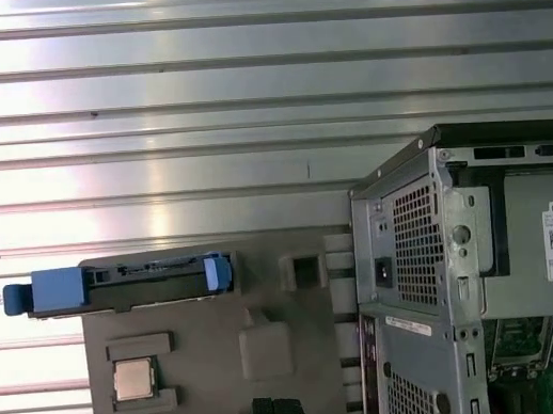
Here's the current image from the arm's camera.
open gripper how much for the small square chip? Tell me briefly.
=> 1.3 inches, roughly.
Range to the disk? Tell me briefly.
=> The disk sits about 8.7 inches away.
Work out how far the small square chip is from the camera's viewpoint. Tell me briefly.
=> The small square chip sits about 14.0 inches away.
